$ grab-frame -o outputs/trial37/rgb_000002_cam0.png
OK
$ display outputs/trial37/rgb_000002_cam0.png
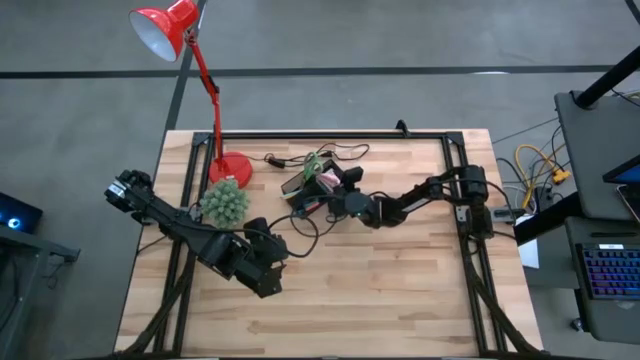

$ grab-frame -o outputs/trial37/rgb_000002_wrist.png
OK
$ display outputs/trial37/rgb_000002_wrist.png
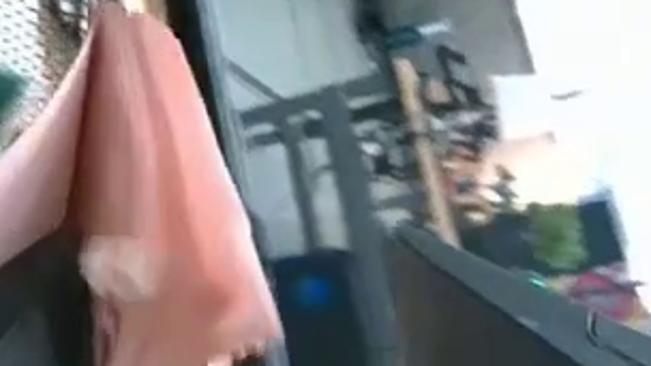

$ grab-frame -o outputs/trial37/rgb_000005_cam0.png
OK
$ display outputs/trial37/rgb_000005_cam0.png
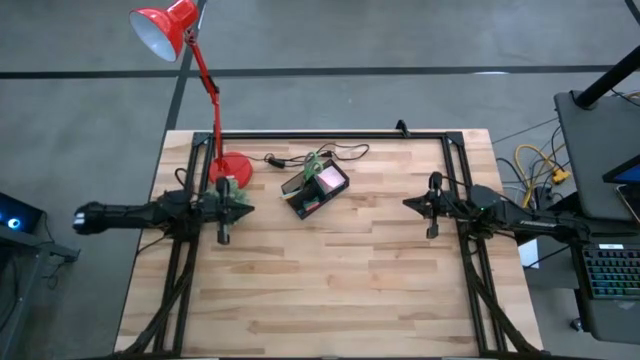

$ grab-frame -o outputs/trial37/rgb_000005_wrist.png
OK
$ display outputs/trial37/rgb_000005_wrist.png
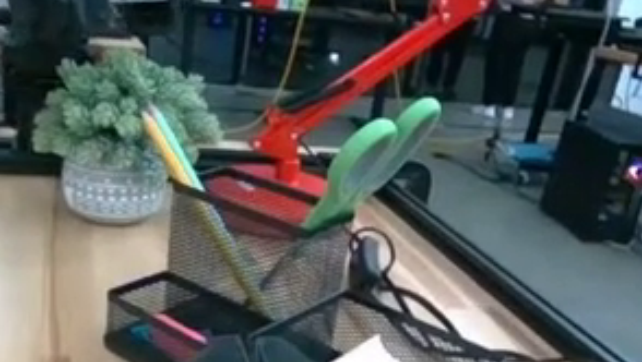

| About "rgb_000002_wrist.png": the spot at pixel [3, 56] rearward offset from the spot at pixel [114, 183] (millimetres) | 93 |
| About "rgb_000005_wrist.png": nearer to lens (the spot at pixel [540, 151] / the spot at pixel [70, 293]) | spot at pixel [70, 293] |
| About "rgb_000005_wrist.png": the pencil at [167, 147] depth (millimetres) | 431 |
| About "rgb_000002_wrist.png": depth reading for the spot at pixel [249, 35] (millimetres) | 3645 |
